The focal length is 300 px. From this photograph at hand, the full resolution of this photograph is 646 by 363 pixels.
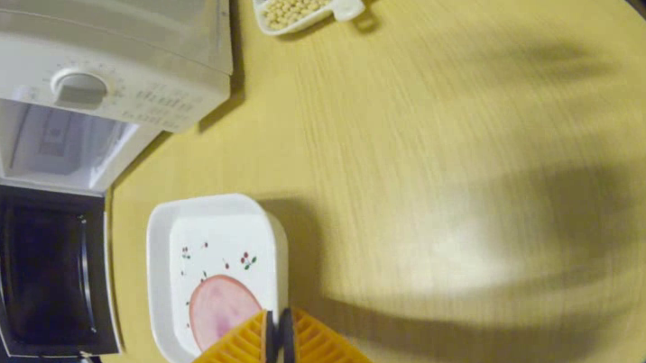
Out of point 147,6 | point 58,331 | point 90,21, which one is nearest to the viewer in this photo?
point 90,21

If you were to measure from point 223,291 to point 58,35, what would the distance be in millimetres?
235

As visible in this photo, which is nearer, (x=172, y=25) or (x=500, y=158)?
(x=500, y=158)

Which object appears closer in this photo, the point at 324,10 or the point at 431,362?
the point at 431,362

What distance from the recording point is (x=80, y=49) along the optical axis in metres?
0.12

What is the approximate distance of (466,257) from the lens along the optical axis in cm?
13.2

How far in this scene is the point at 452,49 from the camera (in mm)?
149

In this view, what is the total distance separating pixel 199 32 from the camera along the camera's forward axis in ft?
0.69

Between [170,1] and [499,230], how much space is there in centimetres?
31.7

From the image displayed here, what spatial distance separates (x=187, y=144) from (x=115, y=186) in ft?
0.92

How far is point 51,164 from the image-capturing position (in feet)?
1.09

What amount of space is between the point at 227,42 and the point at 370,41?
14.3 cm

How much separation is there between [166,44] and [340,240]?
0.676 ft

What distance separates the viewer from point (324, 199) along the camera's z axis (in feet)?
0.61

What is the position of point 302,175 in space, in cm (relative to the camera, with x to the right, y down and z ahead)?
(-1.4, -0.5, 19.8)

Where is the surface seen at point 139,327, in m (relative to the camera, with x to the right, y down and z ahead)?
(-0.278, 0.261, 0.328)

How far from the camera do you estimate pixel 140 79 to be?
0.17 meters

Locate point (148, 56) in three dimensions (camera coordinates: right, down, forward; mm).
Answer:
(-120, -107, 163)

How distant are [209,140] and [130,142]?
0.16m

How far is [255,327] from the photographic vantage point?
120 mm

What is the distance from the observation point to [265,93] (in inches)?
9.12

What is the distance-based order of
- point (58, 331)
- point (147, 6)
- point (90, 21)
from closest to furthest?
point (90, 21) < point (147, 6) < point (58, 331)

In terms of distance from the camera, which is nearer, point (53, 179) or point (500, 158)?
point (500, 158)
